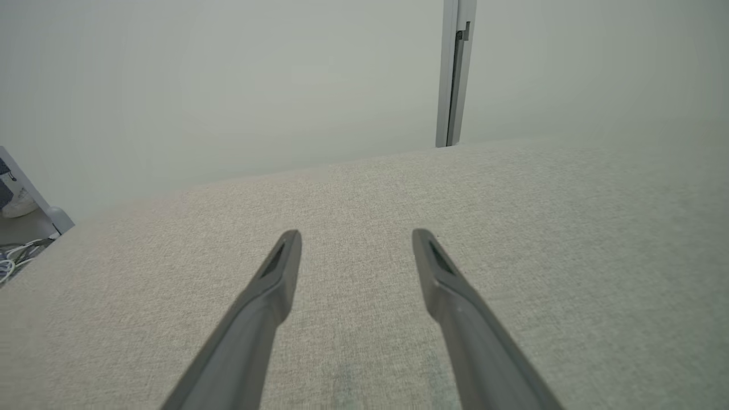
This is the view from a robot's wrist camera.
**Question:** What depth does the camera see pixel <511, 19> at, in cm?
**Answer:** Around 54.8 cm.

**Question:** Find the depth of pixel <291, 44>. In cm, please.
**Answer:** Around 51.5 cm.

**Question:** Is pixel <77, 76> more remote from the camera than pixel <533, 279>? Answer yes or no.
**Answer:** Yes.

